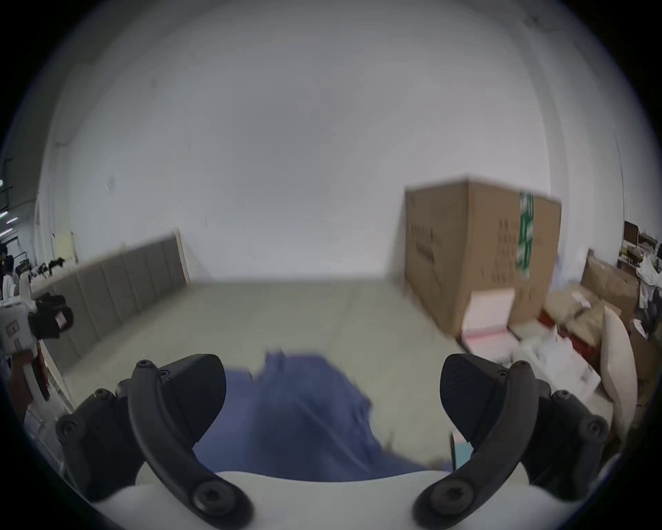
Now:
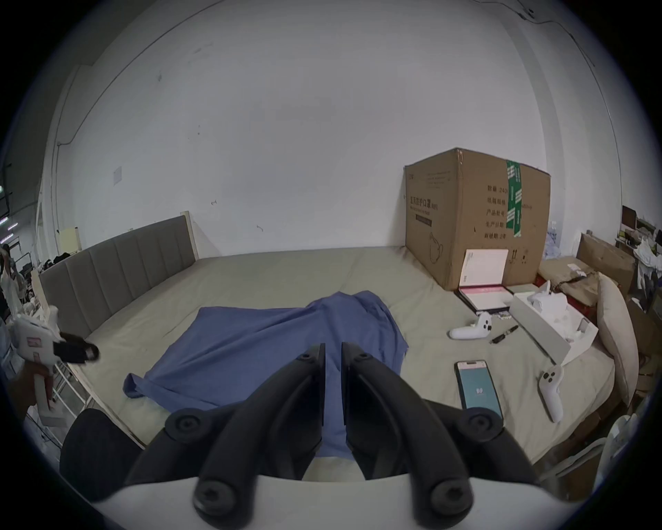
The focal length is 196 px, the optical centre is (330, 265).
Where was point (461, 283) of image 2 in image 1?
[464, 327]
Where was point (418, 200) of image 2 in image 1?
[420, 229]
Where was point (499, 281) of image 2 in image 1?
[503, 323]
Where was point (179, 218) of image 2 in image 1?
[169, 240]
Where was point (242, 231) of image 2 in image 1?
[232, 256]
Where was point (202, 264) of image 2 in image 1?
[192, 289]
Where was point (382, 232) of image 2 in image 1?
[380, 259]
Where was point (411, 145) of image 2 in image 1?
[413, 166]
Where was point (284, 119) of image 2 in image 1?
[277, 137]
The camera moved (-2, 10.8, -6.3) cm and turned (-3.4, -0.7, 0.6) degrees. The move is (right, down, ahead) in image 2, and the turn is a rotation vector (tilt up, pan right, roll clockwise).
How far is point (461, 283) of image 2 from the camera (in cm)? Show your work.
Same point in image 1: (464, 327)
Lens distortion: too large to triangulate
Depth: about 60.8 cm
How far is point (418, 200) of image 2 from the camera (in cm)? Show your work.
Same point in image 1: (420, 229)
Lens distortion: too large to triangulate
Depth: about 88.0 cm
